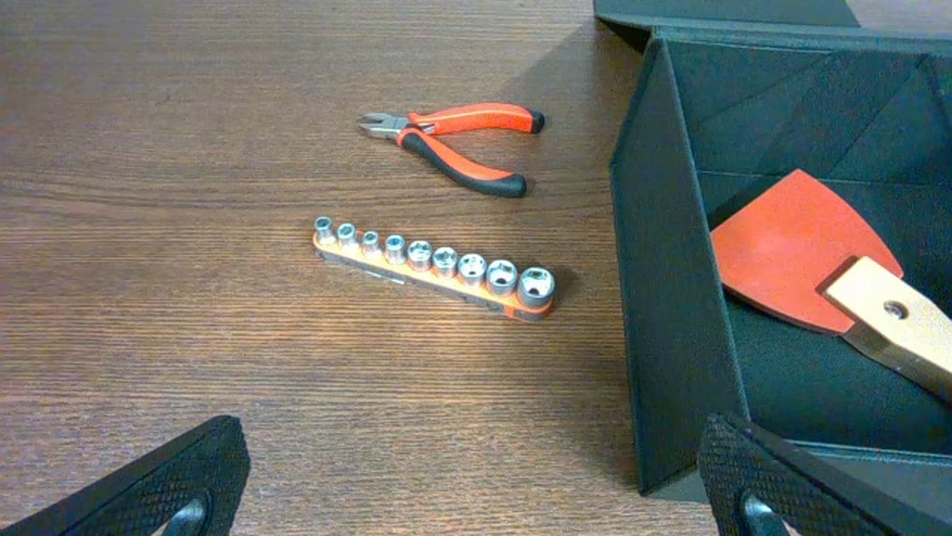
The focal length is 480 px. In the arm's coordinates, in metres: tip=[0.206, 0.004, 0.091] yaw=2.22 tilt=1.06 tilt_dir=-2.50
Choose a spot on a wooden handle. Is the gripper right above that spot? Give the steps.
Wooden handle: pixel (900, 334)
Spot straight below the gripper: (471, 515)
Error right in the picture ≈ 0.182 m
Error up in the picture ≈ 0.068 m
Picture right, in the arm's axes = (cos(yaw), sin(yaw)) = (cos(2.22), sin(2.22)) = (-0.605, 0.797)
Picture up, in the arm's axes = (-sin(yaw), cos(yaw)) = (-0.797, -0.605)
Move = error right × picture right + error up × picture up = 0.182 × (-0.605, 0.797) + 0.068 × (-0.797, -0.605) = (-0.164, 0.104) m
Target = tip + move = (0.206, 0.004) + (-0.164, 0.104) = (0.042, 0.108) m
Distance to move = √((-0.164)² + 0.104²) = 0.194 m
Lined up (within 0.02 m)? 0.194 ≥ 0.02, so no
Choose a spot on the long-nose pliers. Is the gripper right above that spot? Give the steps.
Long-nose pliers: pixel (411, 128)
Spot straight below the gripper: (471, 515)
Error right in the picture ≈ -0.039 m
Error up in the picture ≈ 0.205 m
Picture right, in the arm's axes = (cos(yaw), sin(yaw)) = (cos(2.22), sin(2.22)) = (-0.605, 0.797)
Picture up, in the arm's axes = (-sin(yaw), cos(yaw)) = (-0.797, -0.605)
Move = error right × picture right + error up × picture up = -0.039 × (-0.605, 0.797) + 0.205 × (-0.797, -0.605) = (-0.140, -0.155) m
Target = tip + move = (0.206, 0.004) + (-0.140, -0.155) = (0.066, -0.151) m
Distance to move = √((-0.140)² + (-0.155)²) = 0.209 m
Lined up (within 0.02 m)? 0.209 ≥ 0.02, so no
